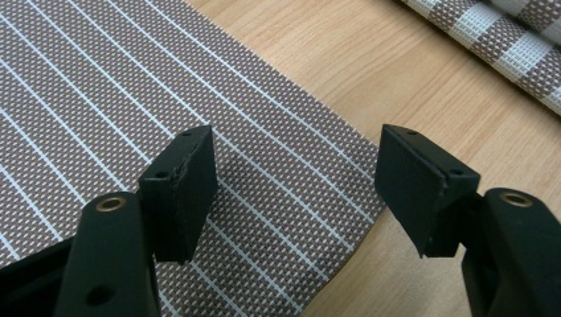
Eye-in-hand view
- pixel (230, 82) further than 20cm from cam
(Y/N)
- N
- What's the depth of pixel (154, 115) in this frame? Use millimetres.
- Seen from the camera, pixel (154, 115) lies at a depth of 117mm.
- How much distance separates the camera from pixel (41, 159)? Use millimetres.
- Relative to the camera, pixel (41, 159) sits at a depth of 109mm.
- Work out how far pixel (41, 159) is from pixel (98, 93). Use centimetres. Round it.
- distance from pixel (41, 159) to pixel (98, 93) is roughly 3cm
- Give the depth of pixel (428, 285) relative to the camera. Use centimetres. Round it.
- Relative to the camera, pixel (428, 285) sits at a depth of 10cm.
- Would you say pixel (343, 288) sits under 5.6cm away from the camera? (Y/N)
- N
